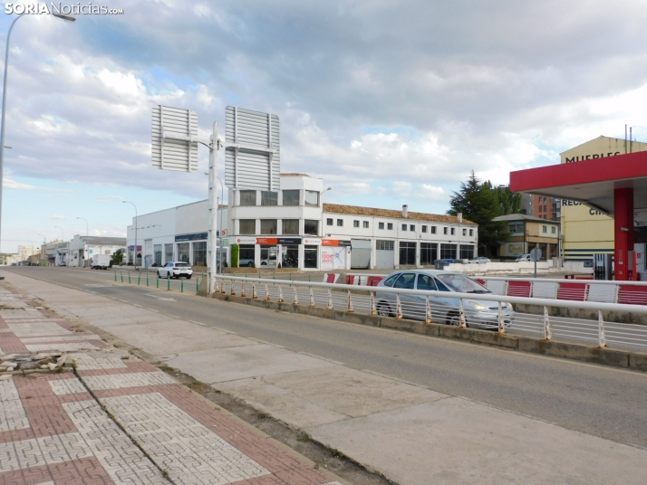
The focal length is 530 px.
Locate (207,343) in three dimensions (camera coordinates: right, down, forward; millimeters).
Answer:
(-2578, 2237, 11680)

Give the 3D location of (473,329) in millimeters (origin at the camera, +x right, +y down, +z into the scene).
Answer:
(3280, 1913, 11539)

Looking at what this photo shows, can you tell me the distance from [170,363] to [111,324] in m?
6.75

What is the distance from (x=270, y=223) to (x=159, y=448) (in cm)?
5670

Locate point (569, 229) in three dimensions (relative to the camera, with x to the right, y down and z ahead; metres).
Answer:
(26.38, -1.41, 56.56)

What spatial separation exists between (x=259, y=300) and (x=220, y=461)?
16.2 metres

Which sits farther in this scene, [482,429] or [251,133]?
[251,133]

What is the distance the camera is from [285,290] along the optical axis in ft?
69.1

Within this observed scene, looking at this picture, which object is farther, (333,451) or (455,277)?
(455,277)

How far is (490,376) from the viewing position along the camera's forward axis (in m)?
8.23

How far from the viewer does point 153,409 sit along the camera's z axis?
636 centimetres

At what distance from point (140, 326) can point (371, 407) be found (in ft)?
33.4

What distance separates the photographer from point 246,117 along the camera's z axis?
83.5 ft

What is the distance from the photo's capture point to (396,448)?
16.6ft

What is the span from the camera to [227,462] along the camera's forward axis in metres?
4.66

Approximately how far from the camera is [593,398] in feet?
22.7

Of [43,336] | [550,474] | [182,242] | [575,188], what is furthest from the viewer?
[182,242]

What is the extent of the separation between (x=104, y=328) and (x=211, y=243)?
1057 cm

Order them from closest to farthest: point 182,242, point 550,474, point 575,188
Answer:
point 550,474
point 575,188
point 182,242

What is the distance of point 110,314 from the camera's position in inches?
707

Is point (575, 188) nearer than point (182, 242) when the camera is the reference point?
Yes

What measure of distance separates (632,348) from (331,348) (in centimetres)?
582

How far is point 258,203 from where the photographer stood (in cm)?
6144
